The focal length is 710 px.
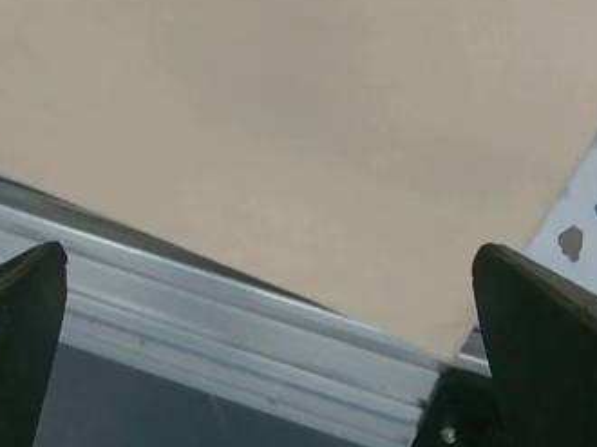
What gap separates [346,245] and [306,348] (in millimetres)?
77

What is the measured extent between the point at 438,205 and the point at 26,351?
9.73 inches

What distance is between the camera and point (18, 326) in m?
0.121

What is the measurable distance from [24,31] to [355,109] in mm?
166

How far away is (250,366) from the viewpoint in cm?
42.5

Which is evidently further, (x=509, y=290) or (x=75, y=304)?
(x=75, y=304)

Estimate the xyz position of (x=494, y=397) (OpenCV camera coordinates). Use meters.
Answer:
(0.104, 0.092, 0.389)

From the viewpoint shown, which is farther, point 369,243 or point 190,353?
point 190,353

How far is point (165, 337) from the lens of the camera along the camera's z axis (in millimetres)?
427

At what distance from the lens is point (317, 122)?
331 mm

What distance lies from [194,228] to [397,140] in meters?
0.120

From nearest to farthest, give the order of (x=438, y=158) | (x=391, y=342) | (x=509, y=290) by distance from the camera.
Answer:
(x=509, y=290)
(x=438, y=158)
(x=391, y=342)

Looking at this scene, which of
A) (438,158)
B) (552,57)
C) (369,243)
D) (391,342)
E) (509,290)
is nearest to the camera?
(509,290)

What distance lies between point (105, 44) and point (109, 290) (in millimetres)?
153

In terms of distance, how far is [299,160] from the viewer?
0.344 meters

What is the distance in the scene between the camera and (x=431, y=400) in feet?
1.314

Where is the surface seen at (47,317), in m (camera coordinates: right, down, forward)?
(-0.048, 0.018, 0.136)

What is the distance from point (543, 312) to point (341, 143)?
9.01 inches

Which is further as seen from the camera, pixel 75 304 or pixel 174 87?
pixel 75 304

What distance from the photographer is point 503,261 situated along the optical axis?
132mm

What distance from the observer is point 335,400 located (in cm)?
42.4

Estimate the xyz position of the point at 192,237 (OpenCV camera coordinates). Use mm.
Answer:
(-57, 7, 383)

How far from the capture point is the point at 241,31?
314mm
